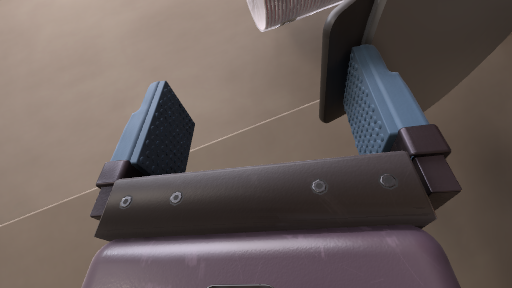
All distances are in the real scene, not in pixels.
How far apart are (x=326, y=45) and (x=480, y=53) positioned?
0.214 metres

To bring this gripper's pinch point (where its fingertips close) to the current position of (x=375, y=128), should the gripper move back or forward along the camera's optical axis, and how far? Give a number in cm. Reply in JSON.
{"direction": "back", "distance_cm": 4.1}

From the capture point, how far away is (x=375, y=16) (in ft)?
0.317

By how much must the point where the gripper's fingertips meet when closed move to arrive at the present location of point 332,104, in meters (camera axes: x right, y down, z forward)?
(0.043, 0.007, 0.003)

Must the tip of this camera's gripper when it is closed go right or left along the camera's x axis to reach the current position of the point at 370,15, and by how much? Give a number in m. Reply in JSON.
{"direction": "right", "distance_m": 0.048}

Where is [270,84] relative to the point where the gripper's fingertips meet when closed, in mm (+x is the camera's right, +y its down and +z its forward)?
(47, -172, 630)

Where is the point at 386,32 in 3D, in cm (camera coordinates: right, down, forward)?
(6.2, -5.3, 10.6)

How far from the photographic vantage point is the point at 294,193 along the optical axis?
0.063 m

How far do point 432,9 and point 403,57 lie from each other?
2.5 centimetres

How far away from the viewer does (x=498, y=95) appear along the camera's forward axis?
42.8 cm

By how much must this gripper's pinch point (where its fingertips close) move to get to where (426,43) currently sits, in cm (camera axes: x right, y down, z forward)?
(10.2, -3.1, 0.8)

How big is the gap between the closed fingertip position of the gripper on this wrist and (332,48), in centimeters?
4.5

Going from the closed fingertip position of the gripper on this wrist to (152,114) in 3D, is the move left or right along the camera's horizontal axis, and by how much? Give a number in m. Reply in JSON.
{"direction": "left", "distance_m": 0.051}

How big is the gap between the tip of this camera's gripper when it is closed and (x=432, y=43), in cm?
11.4

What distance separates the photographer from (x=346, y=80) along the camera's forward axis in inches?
4.81

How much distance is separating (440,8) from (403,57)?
27 millimetres

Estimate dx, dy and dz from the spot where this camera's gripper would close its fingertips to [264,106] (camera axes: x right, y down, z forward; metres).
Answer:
(0.026, -0.096, 0.621)

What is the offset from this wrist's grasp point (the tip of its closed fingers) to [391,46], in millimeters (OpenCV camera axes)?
(69, -21, -11)

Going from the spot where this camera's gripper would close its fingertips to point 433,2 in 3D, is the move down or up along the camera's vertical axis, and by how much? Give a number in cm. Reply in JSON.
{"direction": "up", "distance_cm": 4.1}

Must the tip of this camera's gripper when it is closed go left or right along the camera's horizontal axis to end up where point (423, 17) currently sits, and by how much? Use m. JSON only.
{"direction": "right", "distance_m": 0.084}
